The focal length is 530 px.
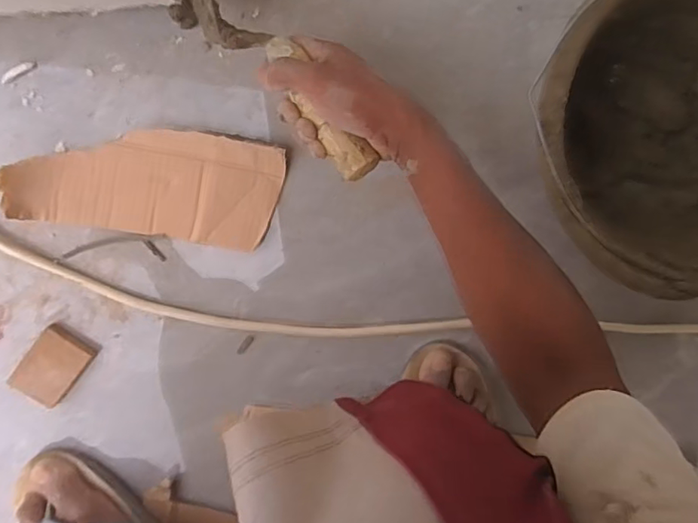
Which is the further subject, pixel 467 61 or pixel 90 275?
pixel 90 275

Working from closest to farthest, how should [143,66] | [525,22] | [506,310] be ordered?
[506,310] → [525,22] → [143,66]

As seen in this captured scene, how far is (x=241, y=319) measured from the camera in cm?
58.1

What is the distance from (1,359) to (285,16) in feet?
1.397

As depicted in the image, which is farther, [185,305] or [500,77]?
[185,305]

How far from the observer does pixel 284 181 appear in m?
0.534

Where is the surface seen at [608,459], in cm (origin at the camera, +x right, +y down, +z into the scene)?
(13.1, 9.9, 26.3)

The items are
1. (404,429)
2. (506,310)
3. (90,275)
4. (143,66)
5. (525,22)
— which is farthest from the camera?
(90,275)

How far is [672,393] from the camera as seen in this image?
57.8 centimetres

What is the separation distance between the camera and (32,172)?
541 mm

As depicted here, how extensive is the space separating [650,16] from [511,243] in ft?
0.797

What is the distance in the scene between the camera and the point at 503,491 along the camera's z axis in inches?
8.02

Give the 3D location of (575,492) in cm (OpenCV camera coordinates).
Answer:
(11.4, 11.4, 26.6)

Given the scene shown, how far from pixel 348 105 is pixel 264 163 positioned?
0.168 metres

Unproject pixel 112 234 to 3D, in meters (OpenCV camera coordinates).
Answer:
(-0.218, -0.031, 0.570)

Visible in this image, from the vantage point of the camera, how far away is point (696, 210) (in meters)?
0.425

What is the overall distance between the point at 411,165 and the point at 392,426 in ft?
0.758

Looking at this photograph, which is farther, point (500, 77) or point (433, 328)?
point (433, 328)

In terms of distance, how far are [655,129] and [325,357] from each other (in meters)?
0.398

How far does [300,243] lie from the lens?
0.555m

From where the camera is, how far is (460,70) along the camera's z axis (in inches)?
19.36

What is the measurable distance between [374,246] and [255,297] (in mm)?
127

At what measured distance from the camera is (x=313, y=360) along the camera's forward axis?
587 mm
